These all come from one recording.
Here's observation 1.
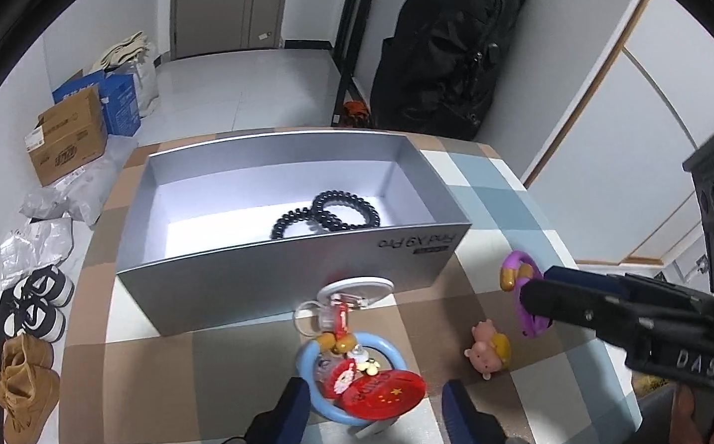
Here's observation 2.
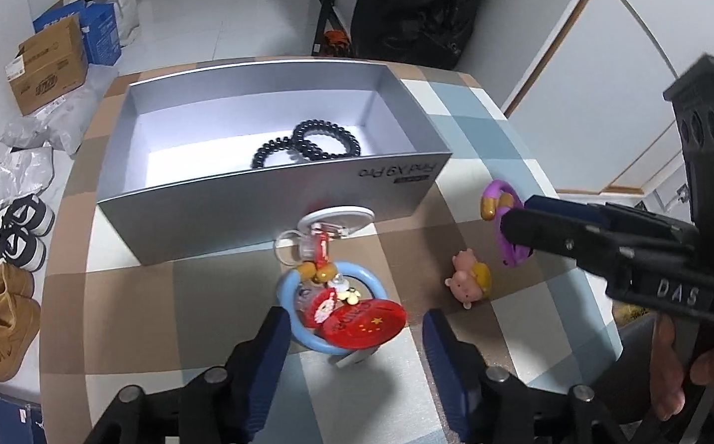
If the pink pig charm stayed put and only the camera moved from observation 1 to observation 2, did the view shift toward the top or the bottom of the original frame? The bottom.
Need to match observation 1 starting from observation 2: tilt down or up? Up.
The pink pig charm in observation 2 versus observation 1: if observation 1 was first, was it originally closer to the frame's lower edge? Yes.
